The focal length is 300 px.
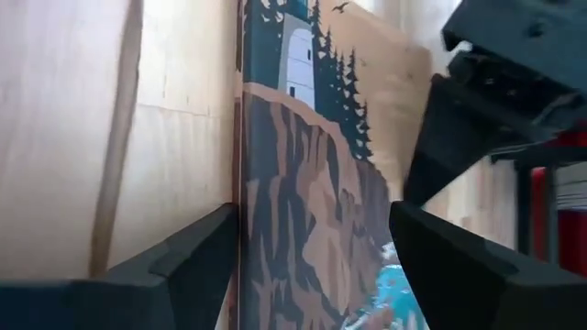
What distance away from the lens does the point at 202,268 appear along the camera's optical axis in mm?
69

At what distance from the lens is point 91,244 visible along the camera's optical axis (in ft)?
0.271

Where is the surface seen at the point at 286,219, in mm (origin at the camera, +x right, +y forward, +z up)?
(-3, 124, -23)

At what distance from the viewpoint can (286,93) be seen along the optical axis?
0.414 ft

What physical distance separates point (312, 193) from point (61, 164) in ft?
0.298

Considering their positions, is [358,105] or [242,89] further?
[358,105]

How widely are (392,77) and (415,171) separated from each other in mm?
60

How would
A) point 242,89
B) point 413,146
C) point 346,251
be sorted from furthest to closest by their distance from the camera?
point 413,146, point 346,251, point 242,89

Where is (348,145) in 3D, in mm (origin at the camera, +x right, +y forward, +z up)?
(29, 154, 10)

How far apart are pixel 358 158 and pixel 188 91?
0.093 metres

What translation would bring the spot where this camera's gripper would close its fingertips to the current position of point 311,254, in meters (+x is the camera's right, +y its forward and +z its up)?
(-0.002, 0.024, -0.021)

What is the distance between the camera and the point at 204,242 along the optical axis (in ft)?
0.234

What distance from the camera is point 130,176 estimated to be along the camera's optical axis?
90 millimetres

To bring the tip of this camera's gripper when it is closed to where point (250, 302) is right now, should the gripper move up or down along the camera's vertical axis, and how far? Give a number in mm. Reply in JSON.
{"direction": "down", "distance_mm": 33}

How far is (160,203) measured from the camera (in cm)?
9.6

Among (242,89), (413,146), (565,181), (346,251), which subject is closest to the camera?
(242,89)

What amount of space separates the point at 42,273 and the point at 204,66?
77 mm

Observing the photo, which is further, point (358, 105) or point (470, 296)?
point (358, 105)

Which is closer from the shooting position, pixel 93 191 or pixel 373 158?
pixel 93 191

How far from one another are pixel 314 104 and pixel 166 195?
7.6 centimetres

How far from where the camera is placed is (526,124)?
13.5 cm

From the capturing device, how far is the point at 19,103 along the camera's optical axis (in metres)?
0.073

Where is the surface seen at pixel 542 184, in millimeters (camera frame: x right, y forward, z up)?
(329, 389, -26)

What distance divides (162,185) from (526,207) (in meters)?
0.517

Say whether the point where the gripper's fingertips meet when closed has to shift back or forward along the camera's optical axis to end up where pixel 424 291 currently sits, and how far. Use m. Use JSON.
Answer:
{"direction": "back", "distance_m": 0.023}

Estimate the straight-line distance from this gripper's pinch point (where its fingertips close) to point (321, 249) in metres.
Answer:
0.036

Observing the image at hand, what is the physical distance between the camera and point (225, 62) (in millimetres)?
113
